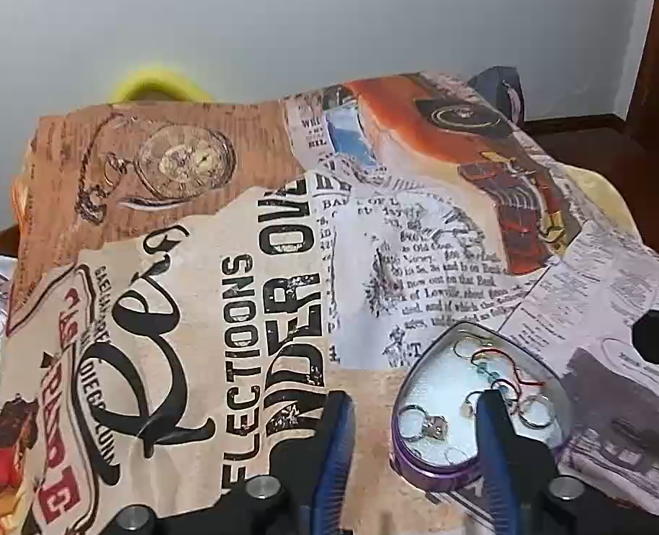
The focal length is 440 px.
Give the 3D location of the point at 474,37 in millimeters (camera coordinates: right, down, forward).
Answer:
(490, -859, 1411)

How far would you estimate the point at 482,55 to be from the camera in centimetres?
146.8

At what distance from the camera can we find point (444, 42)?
1.399 metres

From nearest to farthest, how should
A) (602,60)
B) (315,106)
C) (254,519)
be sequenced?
1. (254,519)
2. (315,106)
3. (602,60)

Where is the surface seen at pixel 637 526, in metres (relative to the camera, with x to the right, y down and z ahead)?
(0.051, 0.045, 0.053)

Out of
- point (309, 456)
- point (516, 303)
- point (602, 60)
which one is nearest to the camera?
point (309, 456)

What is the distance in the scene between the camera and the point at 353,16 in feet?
4.121

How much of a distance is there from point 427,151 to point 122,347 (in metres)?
0.456

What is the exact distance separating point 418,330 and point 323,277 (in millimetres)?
76

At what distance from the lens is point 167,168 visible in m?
0.511

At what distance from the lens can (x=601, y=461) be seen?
0.202 m

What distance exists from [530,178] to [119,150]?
19.79 inches

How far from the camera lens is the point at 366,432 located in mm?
240

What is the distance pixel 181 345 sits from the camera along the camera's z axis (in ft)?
0.899

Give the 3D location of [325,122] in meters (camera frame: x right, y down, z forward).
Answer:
(-0.013, -0.239, 0.705)

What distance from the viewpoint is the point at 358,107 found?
0.702 m

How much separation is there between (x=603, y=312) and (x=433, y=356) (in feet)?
0.474

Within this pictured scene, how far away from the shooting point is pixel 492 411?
98mm

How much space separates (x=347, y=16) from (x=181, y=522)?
57.06 inches

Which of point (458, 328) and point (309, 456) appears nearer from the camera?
point (309, 456)

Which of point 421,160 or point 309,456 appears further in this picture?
point 421,160

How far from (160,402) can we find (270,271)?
121mm

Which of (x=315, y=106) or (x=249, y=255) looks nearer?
(x=249, y=255)
